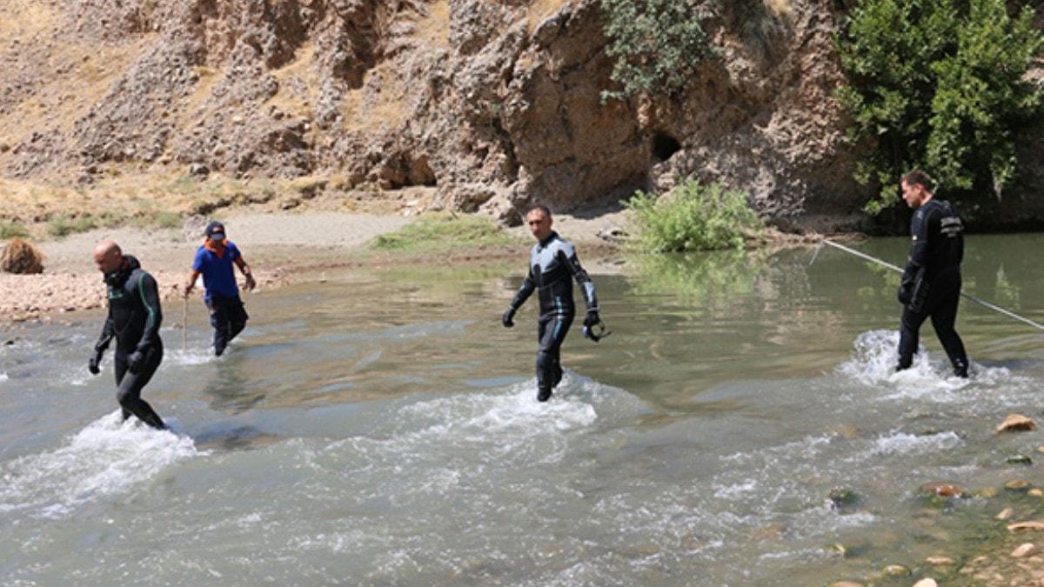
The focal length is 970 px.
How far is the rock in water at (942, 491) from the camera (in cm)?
591.8
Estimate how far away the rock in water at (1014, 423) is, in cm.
713.7
